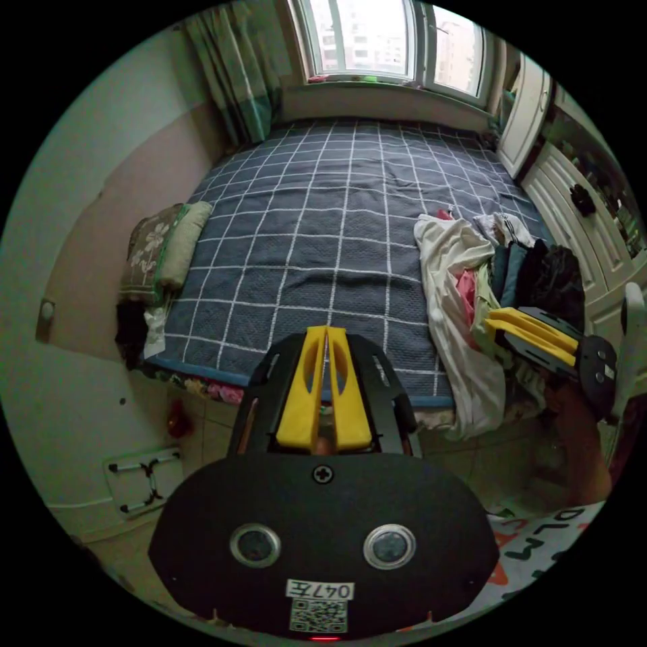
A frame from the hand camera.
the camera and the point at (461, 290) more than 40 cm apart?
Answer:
Yes
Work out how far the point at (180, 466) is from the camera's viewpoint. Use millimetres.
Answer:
958 mm
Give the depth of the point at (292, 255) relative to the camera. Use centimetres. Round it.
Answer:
69 cm
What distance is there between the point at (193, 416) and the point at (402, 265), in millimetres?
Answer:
1559 mm
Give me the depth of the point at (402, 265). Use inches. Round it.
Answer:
26 in
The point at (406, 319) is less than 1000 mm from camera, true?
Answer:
Yes
